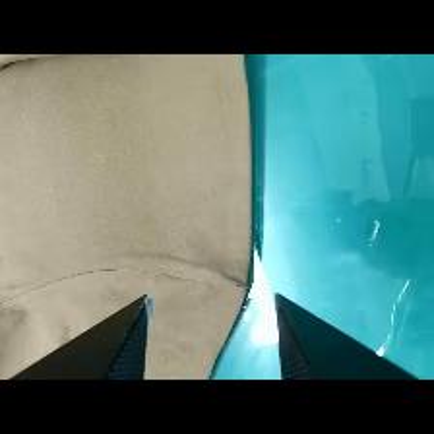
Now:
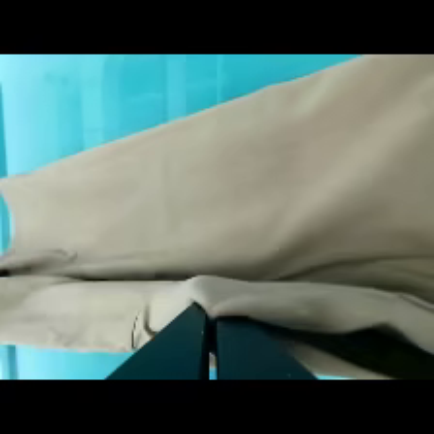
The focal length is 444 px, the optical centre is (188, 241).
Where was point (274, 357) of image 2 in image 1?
on the gripper
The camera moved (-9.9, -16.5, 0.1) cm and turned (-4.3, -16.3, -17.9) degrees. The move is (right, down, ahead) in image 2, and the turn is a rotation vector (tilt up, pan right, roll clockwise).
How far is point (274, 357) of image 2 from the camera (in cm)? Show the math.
Match in image 1: it moves with the camera, so can't triangulate
Estimated depth ≈ 11.5 cm
